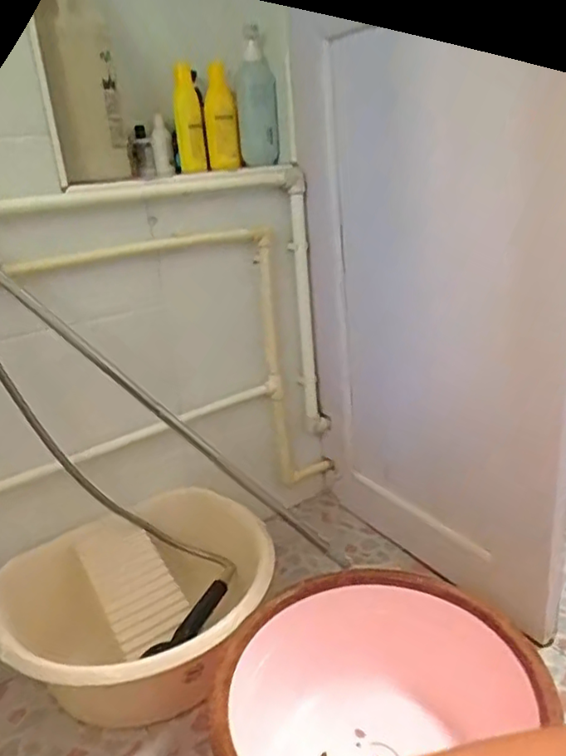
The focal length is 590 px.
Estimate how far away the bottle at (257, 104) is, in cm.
107.0
